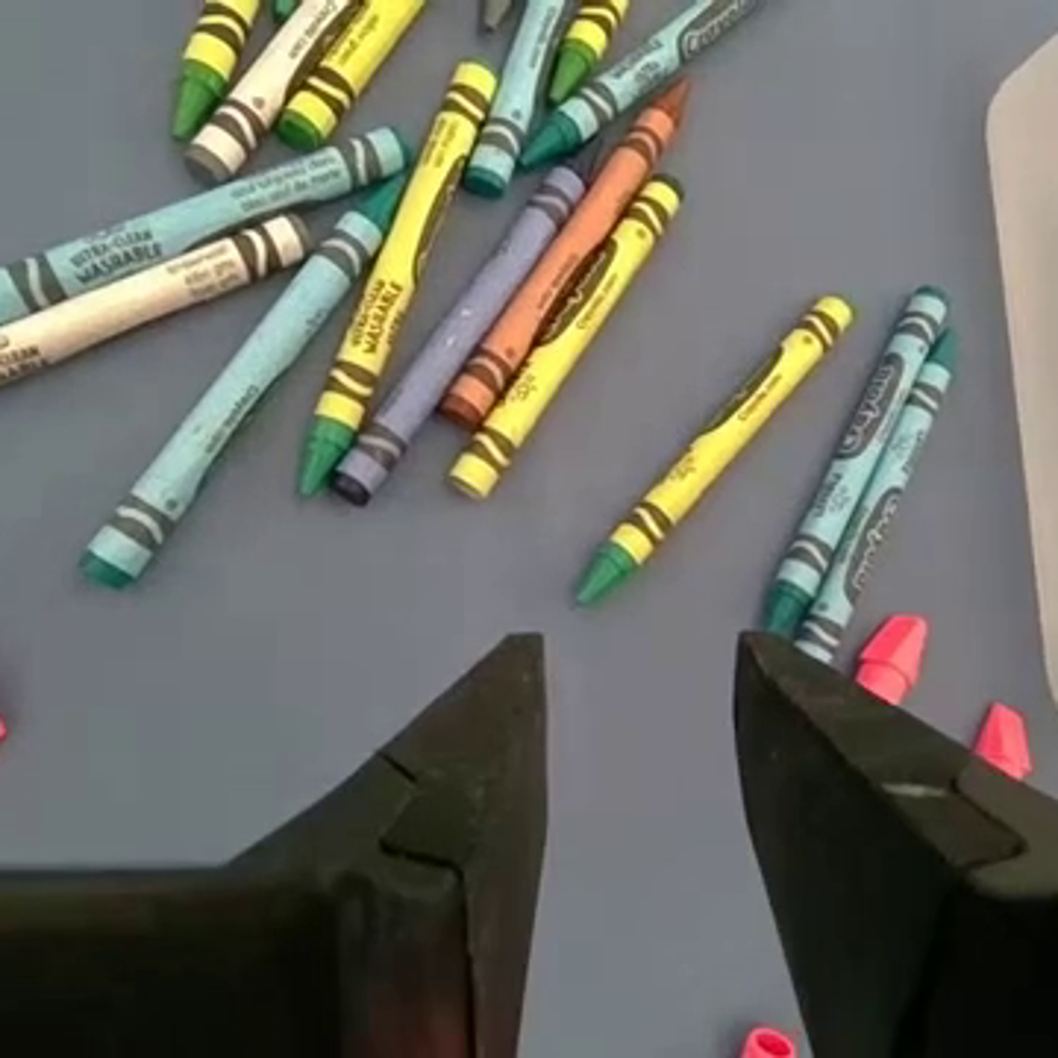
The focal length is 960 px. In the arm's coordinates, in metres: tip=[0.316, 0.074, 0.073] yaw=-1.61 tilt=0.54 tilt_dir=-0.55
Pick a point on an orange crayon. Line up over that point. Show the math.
Orange crayon: at (489, 368)
Spot straight below the gripper: (494, 660)
Gap right in the picture ≈ -0.003 m
Gap up in the picture ≈ 0.056 m
Picture right, in the arm's axes = (cos(yaw), sin(yaw)) = (cos(-1.61), sin(-1.61)) = (-0.039, -0.999)
Picture up, in the arm's axes = (-sin(yaw), cos(yaw)) = (0.999, -0.039)
Move = gap right × picture right + gap up × picture up = -0.003 × (-0.039, -0.999) + 0.056 × (0.999, -0.039) = (0.056, 0.001) m
Goal = tip + move = (0.316, 0.074) + (0.056, 0.001) = (0.372, 0.075) m
Distance to move = √(0.056² + 0.001²) = 0.056 m
Lined up already (within 0.02 m)? 0.056 ≥ 0.02, so no
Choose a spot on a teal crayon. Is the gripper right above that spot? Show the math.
Teal crayon: at (119, 556)
Spot straight below the gripper: (494, 660)
Gap right in the picture ≈ -0.067 m
Gap up in the picture ≈ 0.018 m
Picture right, in the arm's axes = (cos(yaw), sin(yaw)) = (cos(-1.61), sin(-1.61)) = (-0.039, -0.999)
Picture up, in the arm's axes = (-sin(yaw), cos(yaw)) = (0.999, -0.039)
Move = gap right × picture right + gap up × picture up = -0.067 × (-0.039, -0.999) + 0.018 × (0.999, -0.039) = (0.021, 0.066) m
Goal = tip + move = (0.316, 0.074) + (0.021, 0.066) = (0.337, 0.140) m
Distance to move = √(0.021² + 0.066²) = 0.069 m
Lined up (within 0.02 m)? 0.069 ≥ 0.02, so no
